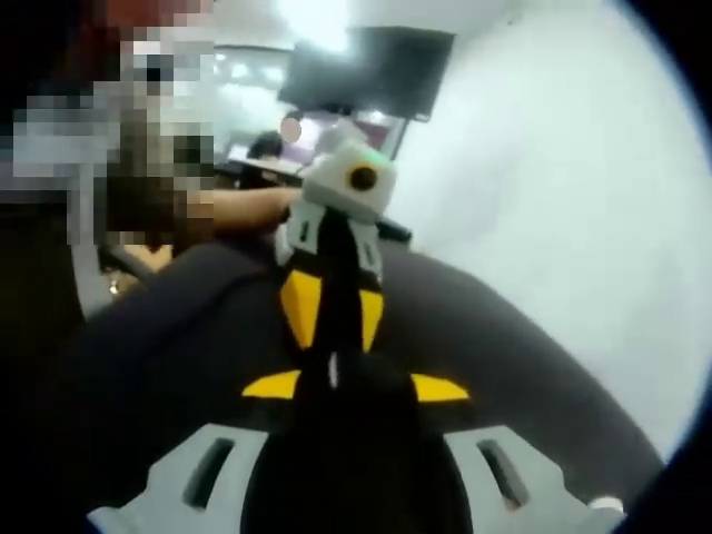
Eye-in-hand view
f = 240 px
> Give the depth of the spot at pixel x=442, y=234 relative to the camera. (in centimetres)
106.5
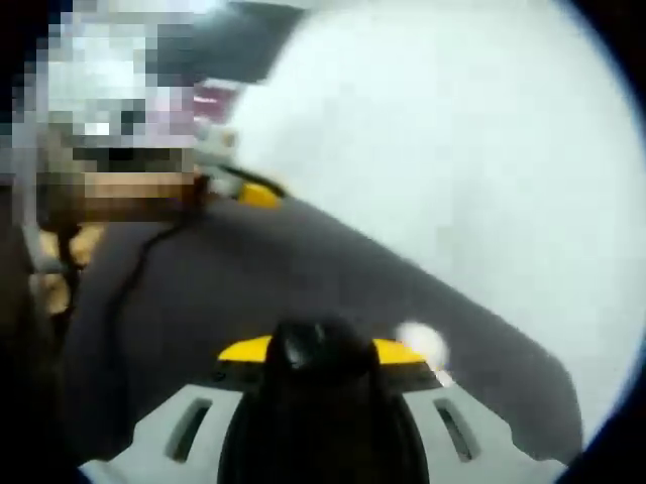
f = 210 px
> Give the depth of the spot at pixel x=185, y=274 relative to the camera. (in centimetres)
20.3
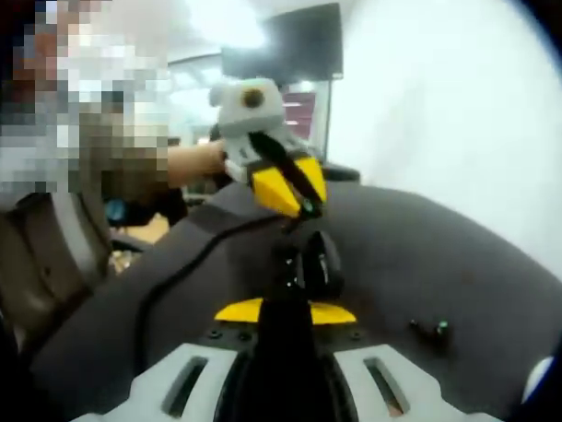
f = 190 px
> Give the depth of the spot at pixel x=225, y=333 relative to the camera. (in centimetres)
7.1
